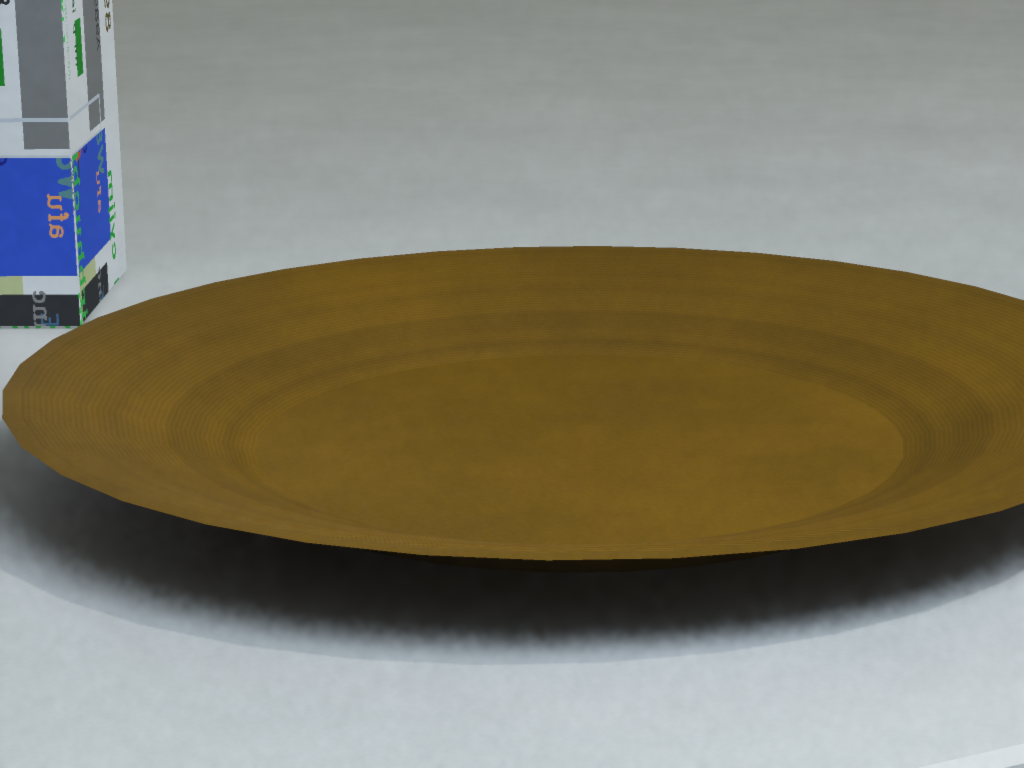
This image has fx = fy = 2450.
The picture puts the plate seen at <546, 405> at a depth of 51.1 cm.
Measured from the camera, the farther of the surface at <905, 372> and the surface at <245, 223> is the surface at <245, 223>.
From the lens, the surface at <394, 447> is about 48.3 cm away.
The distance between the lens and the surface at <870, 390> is 51.4 cm.
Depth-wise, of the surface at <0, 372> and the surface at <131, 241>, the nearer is the surface at <0, 372>.
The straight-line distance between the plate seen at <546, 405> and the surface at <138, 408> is 8.5 cm.
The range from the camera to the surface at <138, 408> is 48.4 cm.
